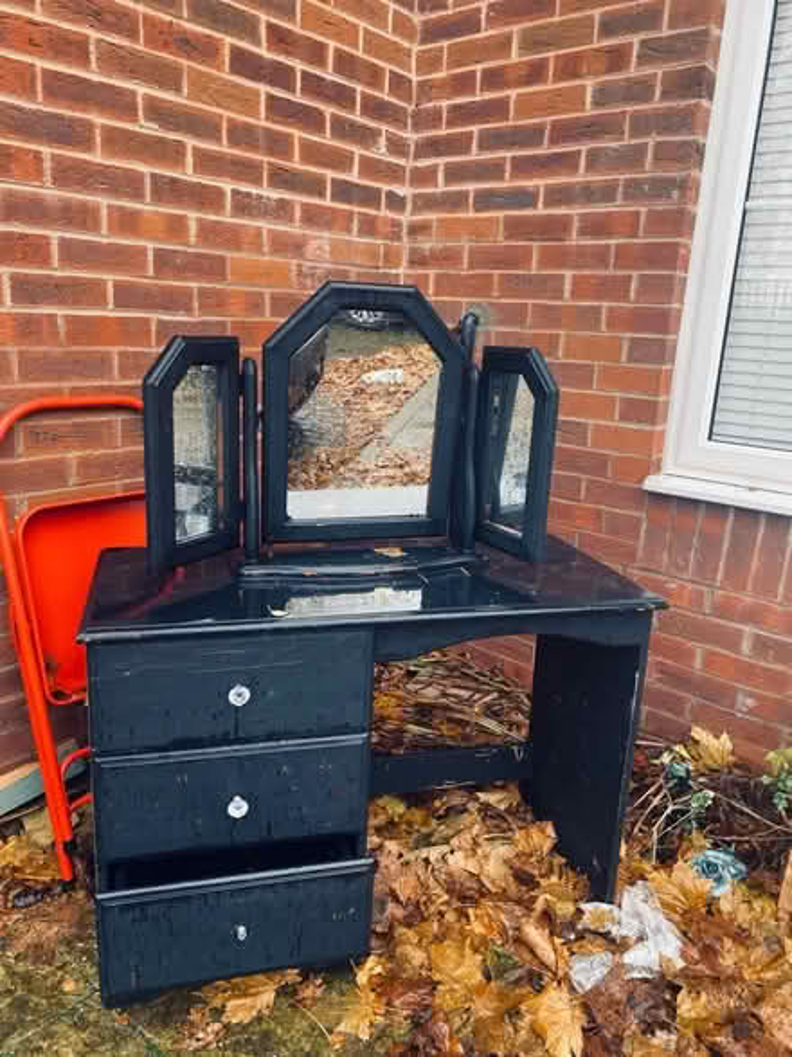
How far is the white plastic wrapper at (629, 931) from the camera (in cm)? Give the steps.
Edges: (570, 963), (683, 963)
Real span ≈ 28.1 cm
Apparent span = 683 − 570 = 113 px
Focal length ≈ 780 px
Depth = focal length × real span ÷ apparent span = 780 × 28.1 ÷ 113 = 194.0 cm
